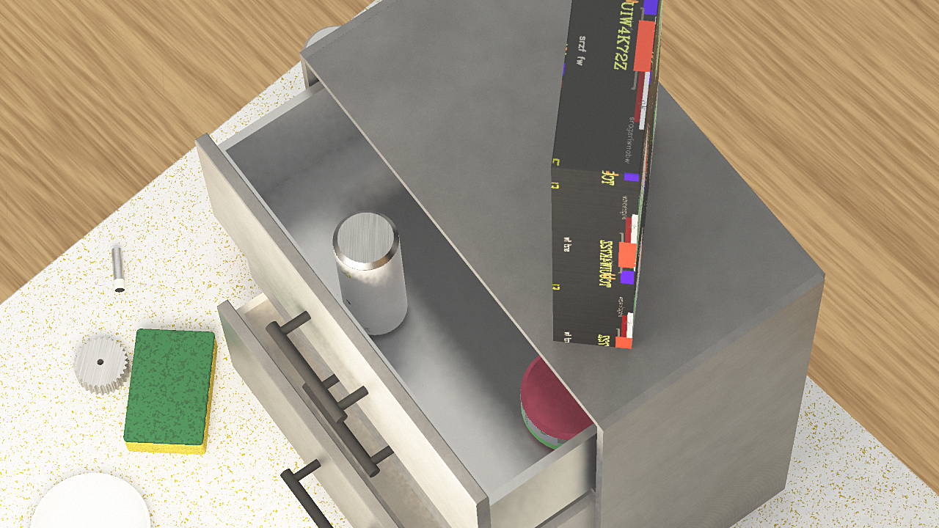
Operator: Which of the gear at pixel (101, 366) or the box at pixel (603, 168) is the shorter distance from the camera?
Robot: Should be the box.
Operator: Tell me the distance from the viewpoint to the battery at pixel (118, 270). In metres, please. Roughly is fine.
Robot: 2.7 meters, roughly.
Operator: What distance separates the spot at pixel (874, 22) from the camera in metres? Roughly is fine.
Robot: Looks like 3.5 meters.
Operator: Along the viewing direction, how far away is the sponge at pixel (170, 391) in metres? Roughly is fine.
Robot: The depth is 2.6 meters.
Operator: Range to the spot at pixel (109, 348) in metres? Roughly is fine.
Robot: The depth is 2.6 meters.
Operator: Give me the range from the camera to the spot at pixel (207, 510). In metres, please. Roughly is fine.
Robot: The camera is 2.6 meters from the spot at pixel (207, 510).
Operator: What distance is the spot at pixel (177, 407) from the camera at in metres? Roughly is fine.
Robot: It's 2.6 meters away.
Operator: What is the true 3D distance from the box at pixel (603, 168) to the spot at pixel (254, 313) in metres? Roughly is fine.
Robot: Approximately 0.7 meters.
